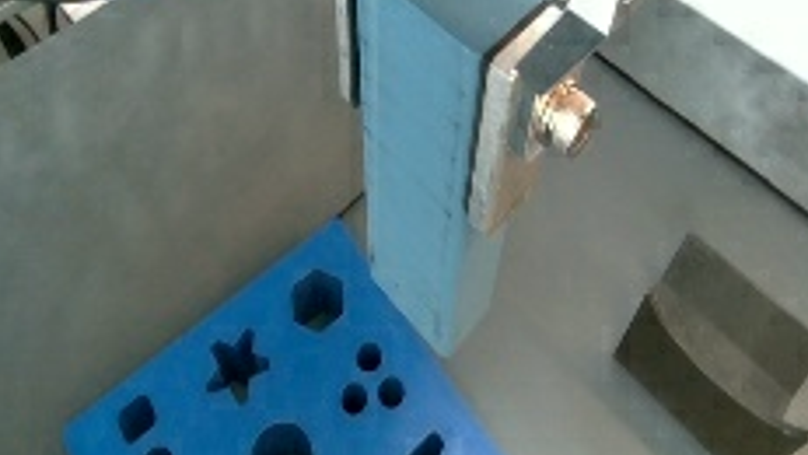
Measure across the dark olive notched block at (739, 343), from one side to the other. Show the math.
Real size ≈ 11.4 cm
Opposite edges: (671, 412), (777, 306)
Size in the image = √((777 - 671)² + (412 - 306)²) = 150 px
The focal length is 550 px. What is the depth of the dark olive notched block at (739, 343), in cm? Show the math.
Depth = focal length · real size / size in the image = 550 · 11.4 / 150 = 41.8 cm
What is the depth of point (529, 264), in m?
0.50
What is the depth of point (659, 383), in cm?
43.0
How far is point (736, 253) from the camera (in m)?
0.51
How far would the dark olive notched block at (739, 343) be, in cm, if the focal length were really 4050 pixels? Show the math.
Depth = focal length · real size / size in the image = 4050 · 11.4 / 150 = 307.8 cm
